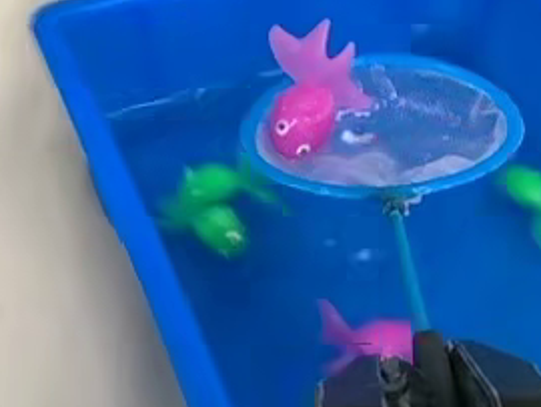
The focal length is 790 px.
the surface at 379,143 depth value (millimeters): 230
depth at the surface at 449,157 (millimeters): 220
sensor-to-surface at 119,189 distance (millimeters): 262
